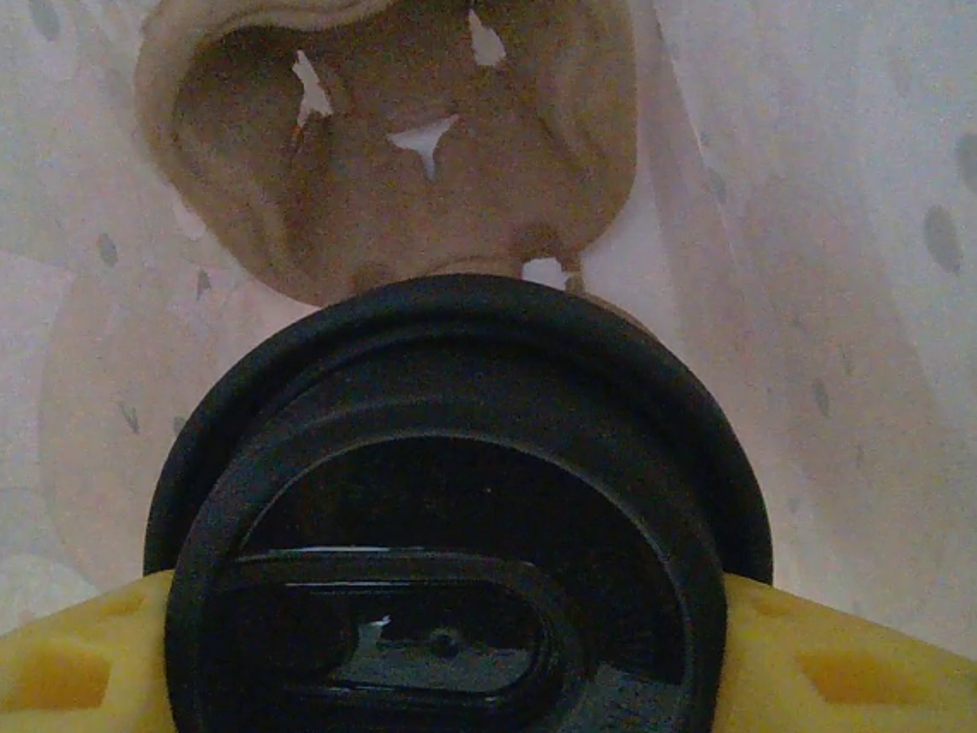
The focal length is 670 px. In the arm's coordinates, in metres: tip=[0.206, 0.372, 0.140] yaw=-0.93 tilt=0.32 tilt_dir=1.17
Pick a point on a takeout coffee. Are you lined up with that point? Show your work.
Takeout coffee: pixel (452, 572)
Where the gripper would land: (461, 612)
Gap right in the image ≈ 0.001 m
Gap up in the image ≈ 0.013 m
Image right, in the arm's axes = (cos(yaw), sin(yaw)) = (cos(-0.93), sin(-0.93)) = (0.598, -0.802)
Image up, in the arm's axes = (-sin(yaw), cos(yaw)) = (0.802, 0.598)
Move = gap right × image right + gap up × image up = 0.001 × (0.598, -0.802) + 0.013 × (0.802, 0.598) = (0.011, 0.007) m
New position = tip + move = (0.206, 0.372) + (0.011, 0.007) = (0.217, 0.379) m
Distance to move = √(0.011² + 0.007²) = 0.013 m
Lined up (within 0.02 m)? 0.013 < 0.02, so yes
